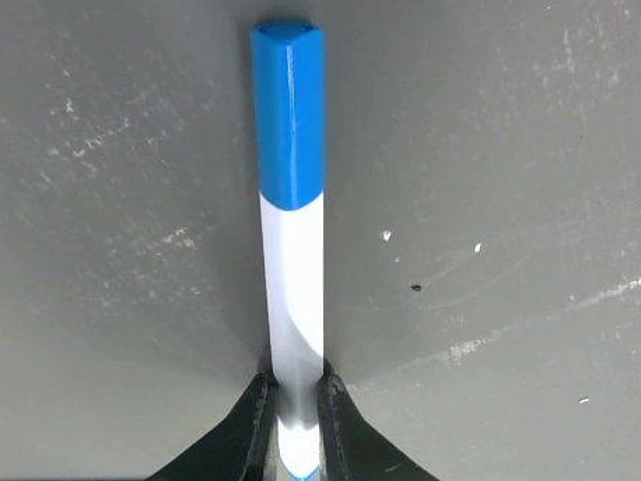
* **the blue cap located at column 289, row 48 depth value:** 8.6 cm.
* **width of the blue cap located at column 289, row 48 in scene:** 1.2 cm.
